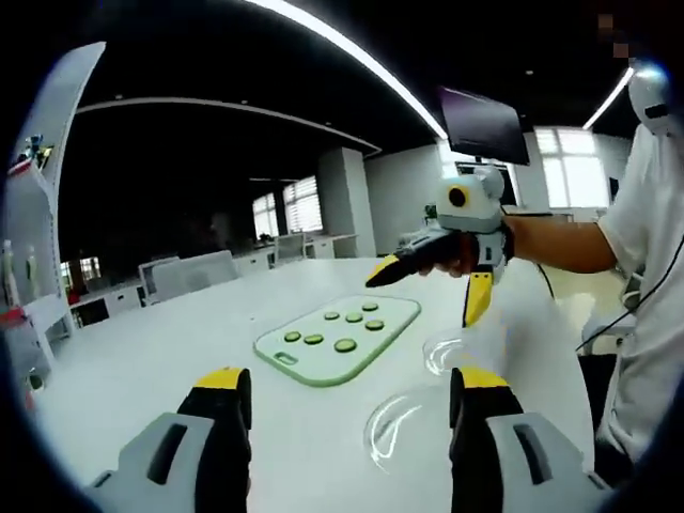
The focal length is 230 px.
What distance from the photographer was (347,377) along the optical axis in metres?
0.241

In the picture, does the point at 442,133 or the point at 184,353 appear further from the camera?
the point at 442,133

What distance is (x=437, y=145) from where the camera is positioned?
4183 millimetres

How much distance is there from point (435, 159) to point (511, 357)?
4985mm

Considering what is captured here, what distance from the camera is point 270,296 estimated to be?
2.095ft

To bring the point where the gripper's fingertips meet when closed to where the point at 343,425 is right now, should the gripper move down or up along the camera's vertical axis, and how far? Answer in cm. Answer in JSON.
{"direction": "down", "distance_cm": 10.1}

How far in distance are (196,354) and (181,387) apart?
0.339ft

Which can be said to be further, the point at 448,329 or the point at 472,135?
the point at 472,135

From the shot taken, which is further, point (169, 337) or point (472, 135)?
point (472, 135)

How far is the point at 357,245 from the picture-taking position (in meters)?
4.502

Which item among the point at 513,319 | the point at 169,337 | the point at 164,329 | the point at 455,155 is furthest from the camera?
the point at 455,155

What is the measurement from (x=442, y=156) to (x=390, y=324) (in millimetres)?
4884

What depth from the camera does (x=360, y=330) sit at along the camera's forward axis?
352 mm

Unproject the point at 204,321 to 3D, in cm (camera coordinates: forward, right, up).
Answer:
(47.3, -36.3, -15.3)

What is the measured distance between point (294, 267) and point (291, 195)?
4.747 m

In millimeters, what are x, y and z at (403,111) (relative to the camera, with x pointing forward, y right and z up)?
(3322, 981, 2662)

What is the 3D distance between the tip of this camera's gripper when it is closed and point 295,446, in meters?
0.121

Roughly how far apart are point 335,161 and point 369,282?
15.303ft

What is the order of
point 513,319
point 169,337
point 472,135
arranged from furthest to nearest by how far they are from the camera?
point 472,135 > point 169,337 > point 513,319

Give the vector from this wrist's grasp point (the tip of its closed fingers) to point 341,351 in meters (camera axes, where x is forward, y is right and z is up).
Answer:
(0.170, -0.007, -0.074)

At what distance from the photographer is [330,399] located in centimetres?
20.8

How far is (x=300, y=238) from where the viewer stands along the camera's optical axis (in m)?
2.819

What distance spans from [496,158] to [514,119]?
0.378 m

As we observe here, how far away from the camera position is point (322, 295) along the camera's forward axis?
59.5 centimetres

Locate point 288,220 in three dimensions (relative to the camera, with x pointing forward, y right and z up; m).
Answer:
(5.511, -1.528, 1.008)

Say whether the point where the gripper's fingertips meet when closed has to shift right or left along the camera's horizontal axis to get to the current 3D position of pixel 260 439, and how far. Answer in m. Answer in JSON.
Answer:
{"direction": "left", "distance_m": 0.079}

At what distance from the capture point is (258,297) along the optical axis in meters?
0.641
